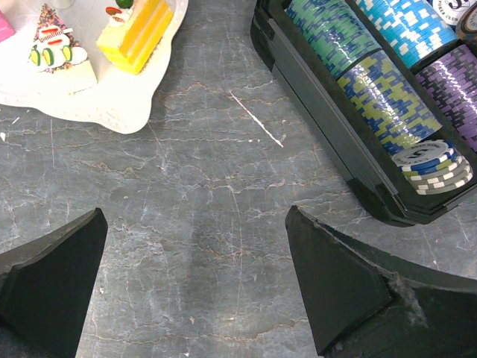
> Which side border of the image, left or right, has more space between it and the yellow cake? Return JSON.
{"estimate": "right"}
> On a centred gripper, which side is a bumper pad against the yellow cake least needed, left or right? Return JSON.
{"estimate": "right"}
